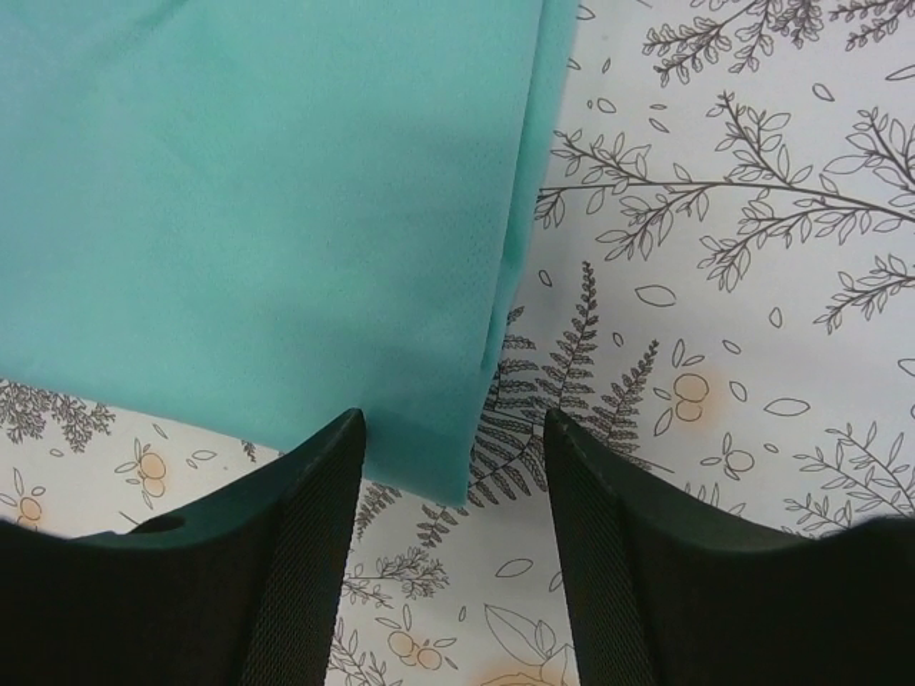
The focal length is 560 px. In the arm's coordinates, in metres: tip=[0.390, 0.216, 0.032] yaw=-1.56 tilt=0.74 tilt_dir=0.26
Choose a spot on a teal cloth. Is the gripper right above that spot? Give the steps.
Teal cloth: pixel (268, 199)
Spot straight below the gripper: (456, 416)
Error right in the image ≈ -0.051 m
Error up in the image ≈ 0.059 m
Image right, in the arm's axes = (cos(yaw), sin(yaw)) = (cos(-1.56), sin(-1.56)) = (0.011, -1.000)
Image up, in the arm's axes = (-sin(yaw), cos(yaw)) = (1.000, 0.011)
Move = error right × image right + error up × image up = -0.051 × (0.011, -1.000) + 0.059 × (1.000, 0.011) = (0.058, 0.052) m
New position = tip + move = (0.390, 0.216) + (0.058, 0.052) = (0.448, 0.268) m
Length of the move = √(0.058² + 0.052²) = 0.078 m
Lined up (within 0.02 m)? 0.078 ≥ 0.02, so no
